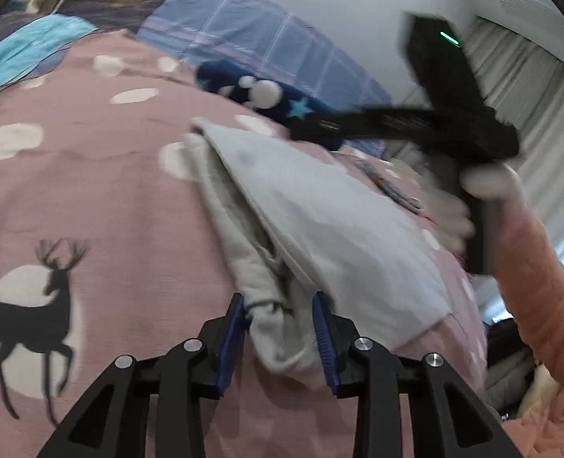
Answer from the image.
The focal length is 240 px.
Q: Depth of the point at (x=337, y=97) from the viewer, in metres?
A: It's about 1.121 m away.
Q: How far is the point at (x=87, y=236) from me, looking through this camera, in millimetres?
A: About 106 mm.
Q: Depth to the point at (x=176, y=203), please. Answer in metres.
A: About 0.160 m.
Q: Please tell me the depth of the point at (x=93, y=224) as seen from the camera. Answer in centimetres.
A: The depth is 11.3 cm.
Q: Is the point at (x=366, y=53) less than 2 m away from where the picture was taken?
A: Yes.
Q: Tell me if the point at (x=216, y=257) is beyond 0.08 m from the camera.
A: Yes.
